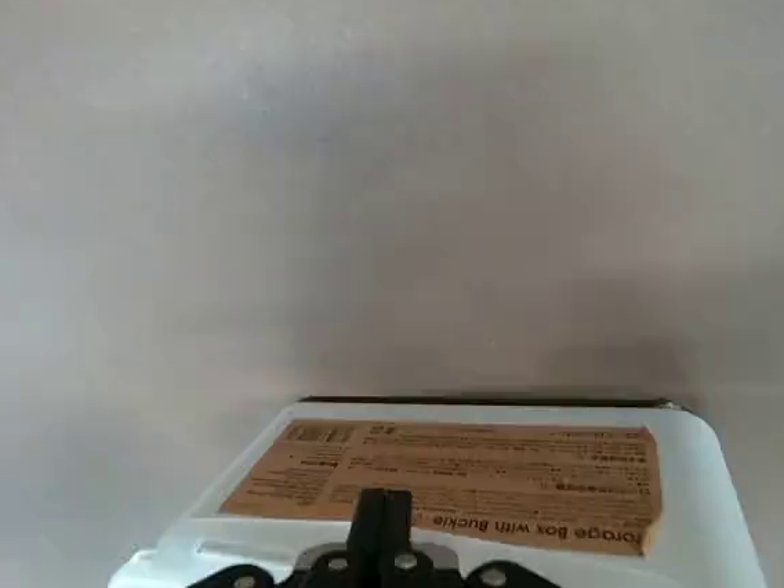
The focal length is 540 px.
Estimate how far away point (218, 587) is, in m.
0.100
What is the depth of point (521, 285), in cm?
20.8
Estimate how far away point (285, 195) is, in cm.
21.9
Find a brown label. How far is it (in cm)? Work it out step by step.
Pixel: (544, 487)
Edge pixels: (243, 479), (661, 492)
Size in the image = √((661 - 243)² + (492 - 479)²) = 418 px
Actual size ≈ 15.2 cm
Distance from the camera = focal length · actual size / size in the image = 540 · 15.2 / 418 = 19.6 cm
